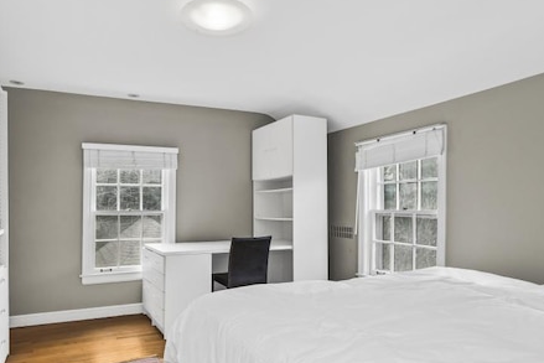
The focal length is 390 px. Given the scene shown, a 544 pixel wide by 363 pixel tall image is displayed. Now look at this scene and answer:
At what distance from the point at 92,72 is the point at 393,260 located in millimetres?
3383

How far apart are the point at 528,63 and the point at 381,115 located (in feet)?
4.69

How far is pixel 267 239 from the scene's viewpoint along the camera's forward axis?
3.69 m

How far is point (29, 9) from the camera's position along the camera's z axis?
2438 mm

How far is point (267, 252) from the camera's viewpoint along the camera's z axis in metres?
3.72

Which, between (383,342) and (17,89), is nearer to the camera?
(383,342)

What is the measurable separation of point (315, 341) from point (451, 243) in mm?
2469

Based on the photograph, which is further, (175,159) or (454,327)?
(175,159)

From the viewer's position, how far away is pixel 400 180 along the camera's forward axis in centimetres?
395

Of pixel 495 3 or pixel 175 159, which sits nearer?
pixel 495 3

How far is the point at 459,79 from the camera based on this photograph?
319cm

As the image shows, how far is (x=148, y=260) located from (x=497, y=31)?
3.55 m

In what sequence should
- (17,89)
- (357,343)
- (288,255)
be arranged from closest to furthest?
(357,343) → (17,89) → (288,255)

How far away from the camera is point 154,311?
377 cm

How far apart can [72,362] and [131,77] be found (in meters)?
2.52

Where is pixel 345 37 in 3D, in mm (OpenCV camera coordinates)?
(505, -1003, 2890)

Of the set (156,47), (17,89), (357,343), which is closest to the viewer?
(357,343)

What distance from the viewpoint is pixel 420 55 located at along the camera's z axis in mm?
3052

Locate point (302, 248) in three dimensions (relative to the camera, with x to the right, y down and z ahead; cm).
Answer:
(33, 74, 430)

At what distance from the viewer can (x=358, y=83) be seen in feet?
12.1

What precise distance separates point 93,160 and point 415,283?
3371 millimetres

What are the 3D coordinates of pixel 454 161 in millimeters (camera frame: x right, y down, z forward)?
(1477, -152, 3350)

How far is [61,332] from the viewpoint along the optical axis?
3607 millimetres
